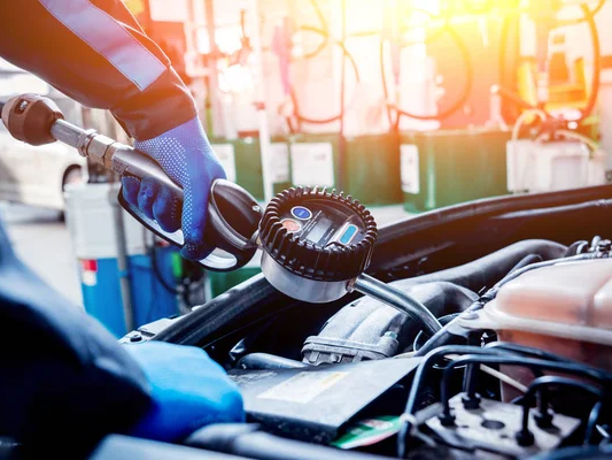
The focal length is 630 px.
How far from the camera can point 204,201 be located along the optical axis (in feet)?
3.49

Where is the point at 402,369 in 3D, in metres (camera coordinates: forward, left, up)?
(0.73, -0.11, -0.16)

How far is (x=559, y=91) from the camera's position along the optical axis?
3.48m

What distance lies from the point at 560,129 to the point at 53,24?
2878 mm

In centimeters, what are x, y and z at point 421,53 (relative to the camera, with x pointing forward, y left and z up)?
(427, -79, 120)

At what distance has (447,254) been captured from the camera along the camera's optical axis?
152 centimetres

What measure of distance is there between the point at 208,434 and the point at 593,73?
327 centimetres

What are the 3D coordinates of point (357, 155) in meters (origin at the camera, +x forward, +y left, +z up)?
(4.32, -0.36, 0.51)

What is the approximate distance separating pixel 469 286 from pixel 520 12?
2.60m

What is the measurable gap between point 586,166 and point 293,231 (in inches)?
105

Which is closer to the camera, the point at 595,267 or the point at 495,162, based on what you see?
the point at 595,267

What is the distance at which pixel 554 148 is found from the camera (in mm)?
3183

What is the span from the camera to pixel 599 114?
3.94 metres

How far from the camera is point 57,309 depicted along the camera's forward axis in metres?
0.52

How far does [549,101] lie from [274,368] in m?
3.12

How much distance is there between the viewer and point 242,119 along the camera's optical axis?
17.3ft

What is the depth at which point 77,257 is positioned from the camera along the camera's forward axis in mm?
2618

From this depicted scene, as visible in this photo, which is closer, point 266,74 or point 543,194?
point 543,194

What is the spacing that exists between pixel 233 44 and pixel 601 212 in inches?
135

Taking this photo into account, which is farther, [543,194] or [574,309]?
[543,194]

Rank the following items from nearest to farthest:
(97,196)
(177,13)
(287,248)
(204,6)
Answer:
(287,248), (97,196), (177,13), (204,6)

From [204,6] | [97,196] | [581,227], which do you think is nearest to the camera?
[581,227]

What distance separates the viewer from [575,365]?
58cm
